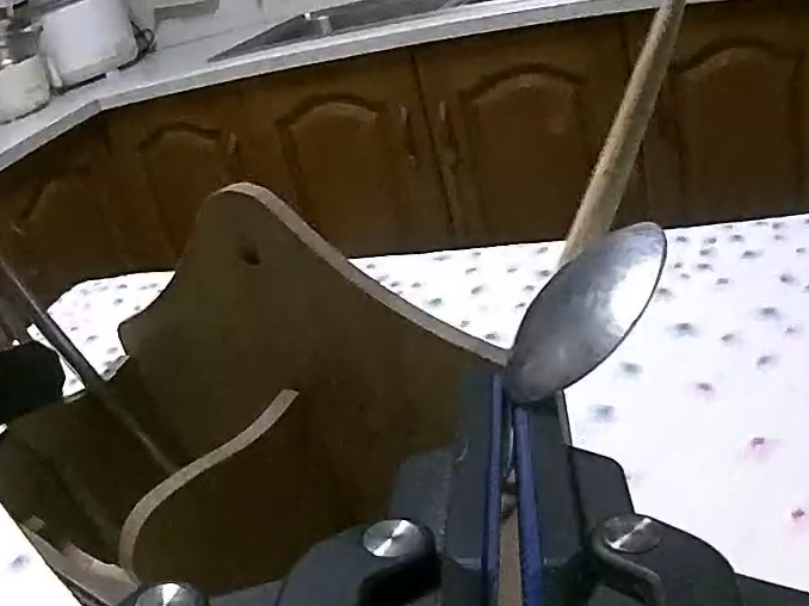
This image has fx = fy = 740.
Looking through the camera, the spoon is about 12 centimetres away.
